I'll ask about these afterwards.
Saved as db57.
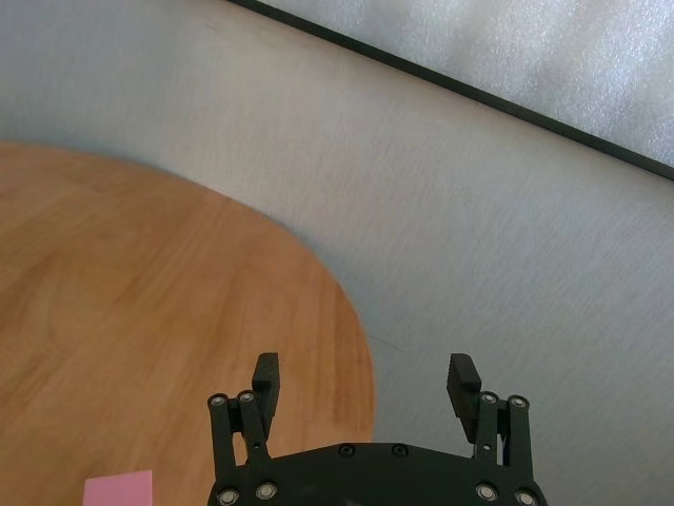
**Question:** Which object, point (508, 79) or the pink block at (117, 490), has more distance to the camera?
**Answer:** Point (508, 79)

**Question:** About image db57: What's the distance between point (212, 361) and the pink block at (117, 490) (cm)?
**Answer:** 13.2 cm

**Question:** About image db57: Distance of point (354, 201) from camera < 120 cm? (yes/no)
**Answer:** Yes

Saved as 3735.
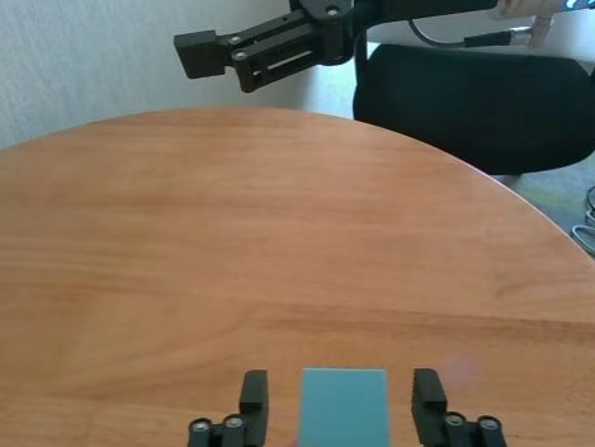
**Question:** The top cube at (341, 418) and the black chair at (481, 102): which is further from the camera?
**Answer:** The black chair

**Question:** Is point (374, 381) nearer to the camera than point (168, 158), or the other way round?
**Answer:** Point (374, 381)

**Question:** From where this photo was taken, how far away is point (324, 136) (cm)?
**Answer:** 44.5 cm

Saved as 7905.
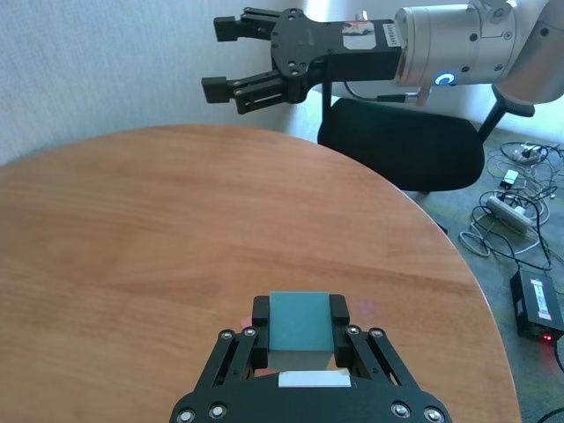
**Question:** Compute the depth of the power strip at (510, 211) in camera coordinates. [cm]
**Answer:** 142.9 cm

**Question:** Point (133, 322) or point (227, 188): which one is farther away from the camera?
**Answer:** Point (227, 188)

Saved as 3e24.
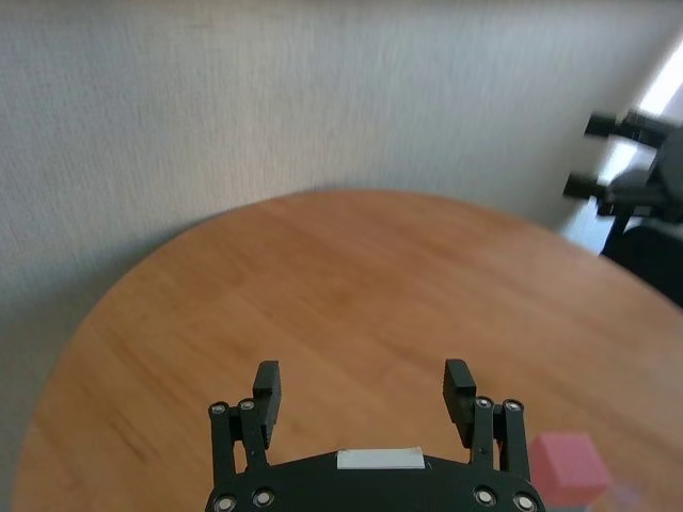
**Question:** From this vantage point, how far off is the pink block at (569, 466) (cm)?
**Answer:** 23.1 cm

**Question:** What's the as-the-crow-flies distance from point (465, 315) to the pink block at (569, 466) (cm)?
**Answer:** 18.4 cm

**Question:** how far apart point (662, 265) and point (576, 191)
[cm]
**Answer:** 104.0 cm

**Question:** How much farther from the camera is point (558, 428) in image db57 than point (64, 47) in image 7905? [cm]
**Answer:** 14.2 cm

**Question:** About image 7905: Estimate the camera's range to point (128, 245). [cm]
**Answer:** 34.5 cm

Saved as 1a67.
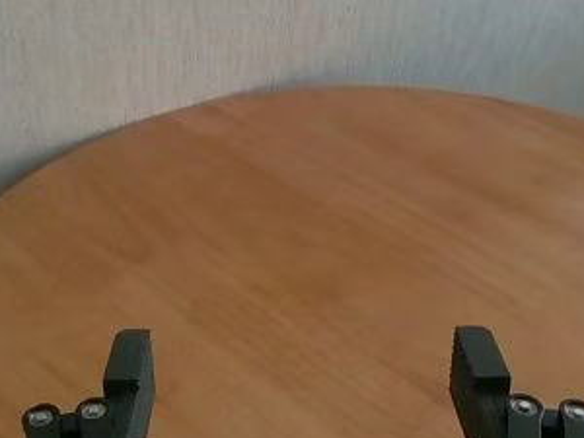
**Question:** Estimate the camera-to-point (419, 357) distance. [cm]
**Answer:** 38.9 cm

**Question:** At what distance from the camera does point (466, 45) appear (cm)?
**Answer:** 70.6 cm

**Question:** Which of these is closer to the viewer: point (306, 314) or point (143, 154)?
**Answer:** Point (306, 314)

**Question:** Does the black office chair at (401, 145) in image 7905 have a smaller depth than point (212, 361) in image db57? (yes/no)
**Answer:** No

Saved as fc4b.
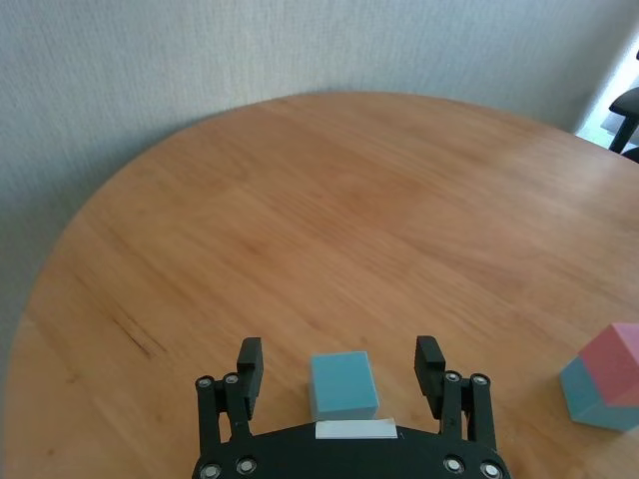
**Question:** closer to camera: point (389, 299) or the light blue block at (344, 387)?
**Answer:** The light blue block at (344, 387)

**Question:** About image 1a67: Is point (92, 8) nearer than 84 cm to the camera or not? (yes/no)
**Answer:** Yes

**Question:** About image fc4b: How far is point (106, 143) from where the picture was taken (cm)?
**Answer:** 39.5 cm

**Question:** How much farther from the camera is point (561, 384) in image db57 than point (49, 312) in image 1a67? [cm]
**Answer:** 18.8 cm

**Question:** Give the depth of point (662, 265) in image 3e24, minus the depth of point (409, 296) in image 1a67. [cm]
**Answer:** 66.1 cm

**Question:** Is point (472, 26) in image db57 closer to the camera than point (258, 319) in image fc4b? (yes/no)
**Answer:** No

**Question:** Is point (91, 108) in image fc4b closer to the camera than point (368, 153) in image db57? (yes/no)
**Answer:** Yes

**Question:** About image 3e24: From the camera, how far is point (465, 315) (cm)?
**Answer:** 40.5 cm

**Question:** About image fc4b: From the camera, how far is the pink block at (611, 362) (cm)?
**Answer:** 19.4 cm

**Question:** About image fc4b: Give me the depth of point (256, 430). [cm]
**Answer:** 20.3 cm

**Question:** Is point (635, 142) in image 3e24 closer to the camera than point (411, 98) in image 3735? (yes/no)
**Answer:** Yes

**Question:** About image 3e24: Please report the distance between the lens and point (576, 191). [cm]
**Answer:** 29.6 cm

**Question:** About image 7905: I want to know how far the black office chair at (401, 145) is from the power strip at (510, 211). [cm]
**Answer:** 68.0 cm

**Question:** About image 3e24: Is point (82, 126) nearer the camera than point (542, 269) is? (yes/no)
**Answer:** Yes

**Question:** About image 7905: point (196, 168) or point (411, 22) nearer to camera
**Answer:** Point (411, 22)

